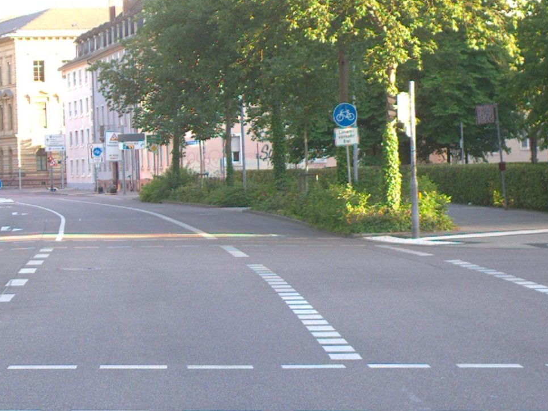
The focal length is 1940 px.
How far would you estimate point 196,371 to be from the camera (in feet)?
49.3

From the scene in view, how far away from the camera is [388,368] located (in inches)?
599

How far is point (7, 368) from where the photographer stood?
15098 mm

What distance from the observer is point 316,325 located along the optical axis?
1930 cm

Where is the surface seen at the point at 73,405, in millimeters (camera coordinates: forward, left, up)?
(12708, 1312, -1304)

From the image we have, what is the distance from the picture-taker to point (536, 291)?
2403 centimetres

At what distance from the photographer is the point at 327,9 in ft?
134

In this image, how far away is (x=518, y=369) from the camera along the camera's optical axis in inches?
597

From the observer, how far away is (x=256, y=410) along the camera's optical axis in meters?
12.5

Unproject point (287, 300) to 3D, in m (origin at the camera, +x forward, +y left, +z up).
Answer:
(22.51, -0.15, -1.09)

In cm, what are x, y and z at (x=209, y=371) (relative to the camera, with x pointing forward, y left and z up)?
(1505, 50, -128)

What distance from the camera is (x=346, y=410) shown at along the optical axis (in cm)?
1248
